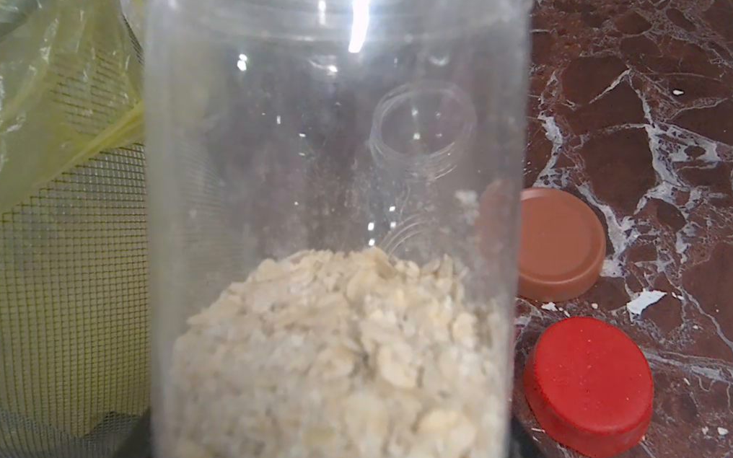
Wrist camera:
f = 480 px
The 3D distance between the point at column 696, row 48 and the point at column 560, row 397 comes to 36.4 centimetres.
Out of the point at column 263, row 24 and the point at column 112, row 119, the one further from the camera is the point at column 112, row 119.
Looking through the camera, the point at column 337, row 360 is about 6.2 centimetres away.
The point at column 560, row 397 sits 30.4 centimetres from the camera.
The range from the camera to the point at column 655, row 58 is 46.8 centimetres.
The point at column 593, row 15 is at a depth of 51.6 centimetres.
